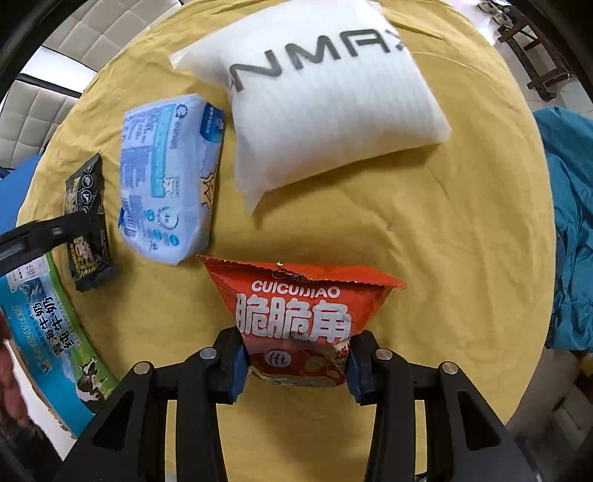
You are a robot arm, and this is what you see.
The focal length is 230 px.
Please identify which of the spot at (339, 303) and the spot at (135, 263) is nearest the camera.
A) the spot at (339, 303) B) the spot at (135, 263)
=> A
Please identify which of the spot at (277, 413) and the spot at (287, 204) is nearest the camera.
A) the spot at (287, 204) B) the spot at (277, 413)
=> A
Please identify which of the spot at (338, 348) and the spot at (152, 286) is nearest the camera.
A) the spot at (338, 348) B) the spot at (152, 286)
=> A
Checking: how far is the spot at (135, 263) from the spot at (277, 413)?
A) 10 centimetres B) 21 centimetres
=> B
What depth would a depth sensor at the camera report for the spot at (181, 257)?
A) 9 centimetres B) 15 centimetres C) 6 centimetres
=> B
